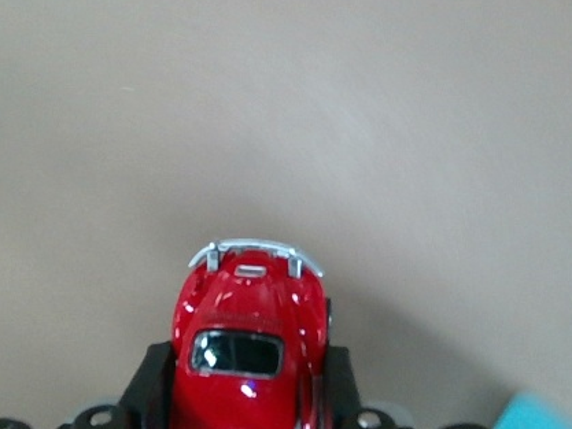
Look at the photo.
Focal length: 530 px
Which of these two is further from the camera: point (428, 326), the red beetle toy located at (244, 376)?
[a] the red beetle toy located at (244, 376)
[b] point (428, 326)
[b] point (428, 326)
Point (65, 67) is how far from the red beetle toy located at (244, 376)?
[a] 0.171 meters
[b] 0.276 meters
[b] 0.276 meters
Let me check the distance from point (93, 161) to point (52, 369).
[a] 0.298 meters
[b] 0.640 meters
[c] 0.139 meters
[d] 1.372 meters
[c] 0.139 meters
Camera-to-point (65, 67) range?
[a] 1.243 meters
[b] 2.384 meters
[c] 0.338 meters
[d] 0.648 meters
[c] 0.338 meters
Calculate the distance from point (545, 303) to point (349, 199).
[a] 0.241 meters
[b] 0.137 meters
[b] 0.137 meters
